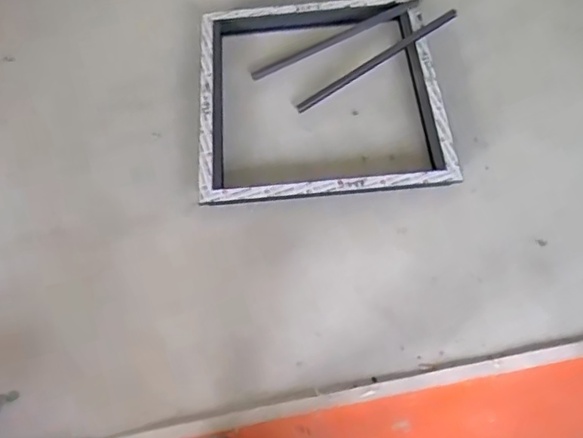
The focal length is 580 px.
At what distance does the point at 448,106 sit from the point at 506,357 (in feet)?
2.368

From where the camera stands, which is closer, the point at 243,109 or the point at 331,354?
the point at 331,354

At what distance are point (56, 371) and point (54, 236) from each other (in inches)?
14.63

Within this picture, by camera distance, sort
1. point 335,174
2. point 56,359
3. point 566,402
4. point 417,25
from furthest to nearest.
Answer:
point 417,25
point 335,174
point 56,359
point 566,402

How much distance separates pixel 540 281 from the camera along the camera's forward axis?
1.477 meters

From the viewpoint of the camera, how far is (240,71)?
6.163ft

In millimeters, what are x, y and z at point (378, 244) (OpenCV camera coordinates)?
(229, 67, 1535)

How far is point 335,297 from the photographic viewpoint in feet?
4.807

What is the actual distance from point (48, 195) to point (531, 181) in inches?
52.88

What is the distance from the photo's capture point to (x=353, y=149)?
5.629 feet

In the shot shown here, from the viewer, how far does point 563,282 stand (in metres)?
1.467

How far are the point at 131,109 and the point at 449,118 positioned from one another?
0.945 m

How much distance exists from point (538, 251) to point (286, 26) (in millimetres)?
1067

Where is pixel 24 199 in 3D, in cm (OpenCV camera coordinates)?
(-74.8, -5.4, 162.4)

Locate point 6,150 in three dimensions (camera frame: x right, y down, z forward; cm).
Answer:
(-83.0, -19.8, 169.2)

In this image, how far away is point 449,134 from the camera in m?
1.642

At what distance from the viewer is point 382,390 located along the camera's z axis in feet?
4.346

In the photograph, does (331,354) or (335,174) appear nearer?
(331,354)

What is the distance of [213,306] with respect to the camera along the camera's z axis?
1.456 meters

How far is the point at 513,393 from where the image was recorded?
130.1 centimetres

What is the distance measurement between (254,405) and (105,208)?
72.5 cm

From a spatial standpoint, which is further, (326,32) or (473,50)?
(326,32)

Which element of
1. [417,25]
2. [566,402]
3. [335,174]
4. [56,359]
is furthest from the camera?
[417,25]
